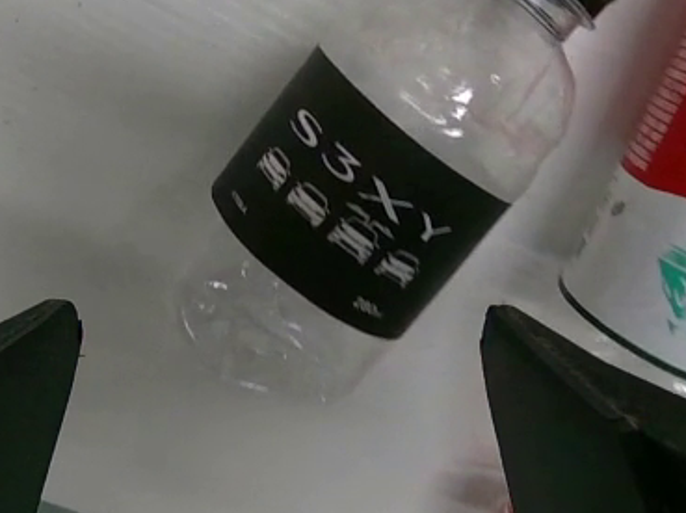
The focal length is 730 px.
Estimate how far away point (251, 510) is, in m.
0.26
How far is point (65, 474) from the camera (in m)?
0.25
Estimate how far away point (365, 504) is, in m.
0.26
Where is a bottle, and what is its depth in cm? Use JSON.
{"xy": [417, 123], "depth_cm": 14.8}
